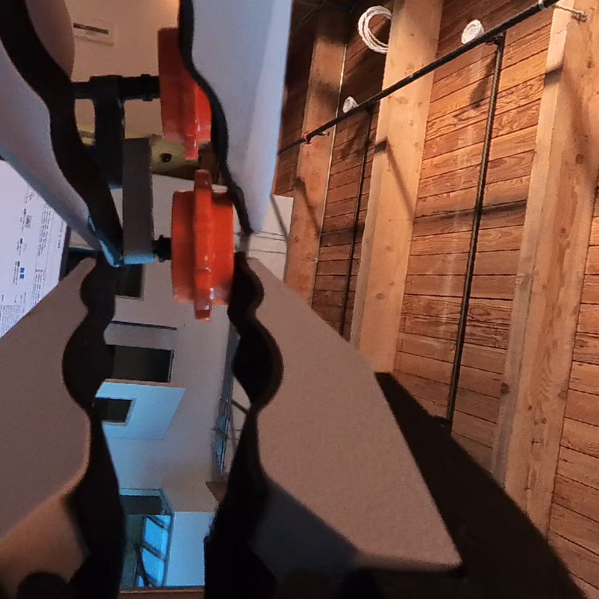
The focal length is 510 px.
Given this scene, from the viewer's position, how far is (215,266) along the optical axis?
122 mm

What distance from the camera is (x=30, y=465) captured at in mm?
67

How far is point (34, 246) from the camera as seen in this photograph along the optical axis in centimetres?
73.6

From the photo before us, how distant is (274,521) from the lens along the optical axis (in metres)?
0.071

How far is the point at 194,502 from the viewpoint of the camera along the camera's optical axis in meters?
4.713

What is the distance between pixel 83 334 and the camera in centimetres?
9.4

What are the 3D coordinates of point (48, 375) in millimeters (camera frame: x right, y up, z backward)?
(-45, -14, -83)

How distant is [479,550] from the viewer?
0.232 ft

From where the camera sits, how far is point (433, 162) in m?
3.633

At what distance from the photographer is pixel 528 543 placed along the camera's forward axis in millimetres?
73
